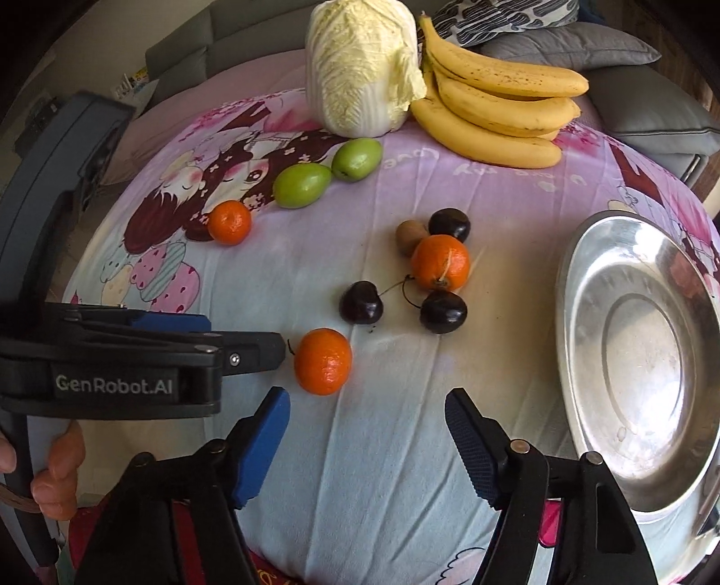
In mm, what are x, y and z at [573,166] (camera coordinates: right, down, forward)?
(236, -170, 211)

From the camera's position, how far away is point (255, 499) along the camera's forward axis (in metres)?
0.140

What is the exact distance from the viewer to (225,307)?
20.2cm

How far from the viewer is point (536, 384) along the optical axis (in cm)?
14.4

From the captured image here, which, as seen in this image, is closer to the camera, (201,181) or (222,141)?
(201,181)

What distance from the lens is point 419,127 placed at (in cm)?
25.4

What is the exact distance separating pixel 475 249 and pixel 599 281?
111 millimetres

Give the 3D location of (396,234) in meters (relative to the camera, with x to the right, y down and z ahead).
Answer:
(0.022, -0.058, 0.189)

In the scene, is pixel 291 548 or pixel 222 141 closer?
pixel 291 548

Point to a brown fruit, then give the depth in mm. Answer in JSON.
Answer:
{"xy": [411, 236], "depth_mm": 181}

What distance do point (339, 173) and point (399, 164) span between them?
0.058 m

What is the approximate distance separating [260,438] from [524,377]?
149mm

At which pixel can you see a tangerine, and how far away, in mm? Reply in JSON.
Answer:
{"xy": [440, 262], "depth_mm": 159}

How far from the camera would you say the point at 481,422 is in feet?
0.277

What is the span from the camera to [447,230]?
0.178 meters

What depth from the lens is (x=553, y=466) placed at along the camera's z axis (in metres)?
0.063

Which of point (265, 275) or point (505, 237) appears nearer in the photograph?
point (505, 237)

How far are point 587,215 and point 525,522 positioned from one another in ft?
0.829

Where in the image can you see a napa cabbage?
(362,67)

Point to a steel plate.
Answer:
[638, 360]

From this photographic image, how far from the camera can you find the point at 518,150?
7.99 inches
